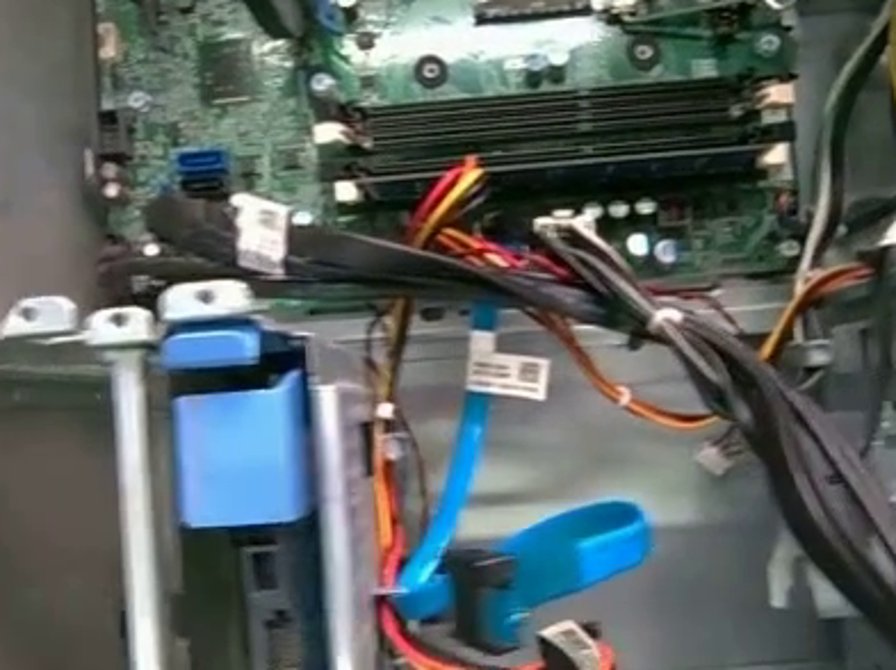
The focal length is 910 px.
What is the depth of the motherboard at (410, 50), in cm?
32.0
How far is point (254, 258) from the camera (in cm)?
25.0
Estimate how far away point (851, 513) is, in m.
0.212
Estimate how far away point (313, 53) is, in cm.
32.1
